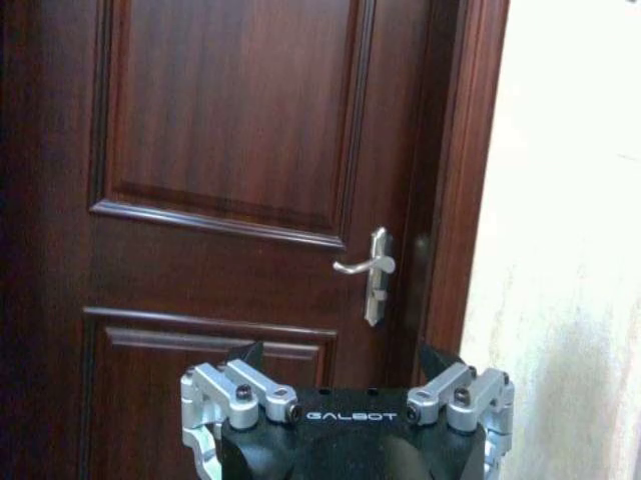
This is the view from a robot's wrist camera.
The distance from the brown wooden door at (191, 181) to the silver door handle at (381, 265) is 13.9 inches.
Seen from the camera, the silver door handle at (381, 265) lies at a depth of 23.2 inches.
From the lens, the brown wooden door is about 21.9 inches away.
